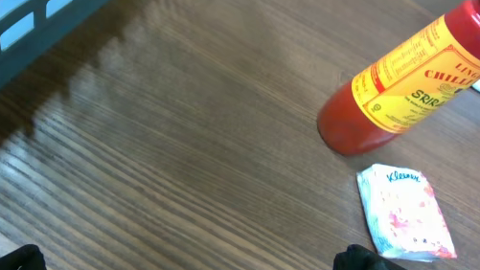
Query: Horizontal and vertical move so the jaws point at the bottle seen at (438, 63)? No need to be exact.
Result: Right 6 inches, then up 1 inch.
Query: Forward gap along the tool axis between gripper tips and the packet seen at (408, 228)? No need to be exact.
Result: 4 inches.
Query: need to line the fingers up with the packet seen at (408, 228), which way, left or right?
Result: Right.
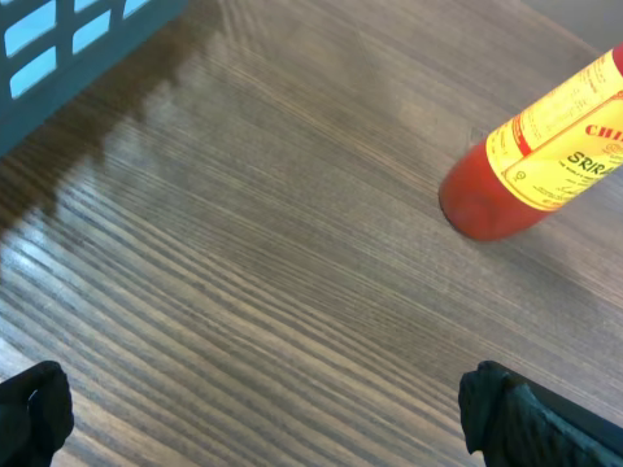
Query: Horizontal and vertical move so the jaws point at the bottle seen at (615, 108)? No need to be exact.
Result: Right 6 inches, then up 2 inches.
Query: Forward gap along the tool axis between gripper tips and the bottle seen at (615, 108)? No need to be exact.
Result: 5 inches.
